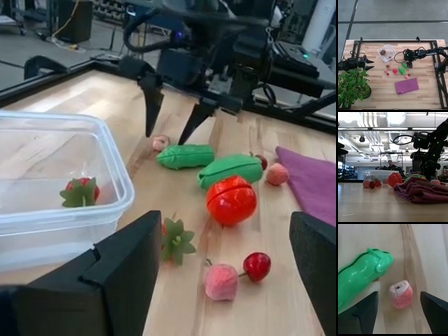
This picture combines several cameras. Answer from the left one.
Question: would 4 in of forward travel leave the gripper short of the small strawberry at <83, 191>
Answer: yes

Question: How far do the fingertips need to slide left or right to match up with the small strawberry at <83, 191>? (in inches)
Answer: left by 5 in

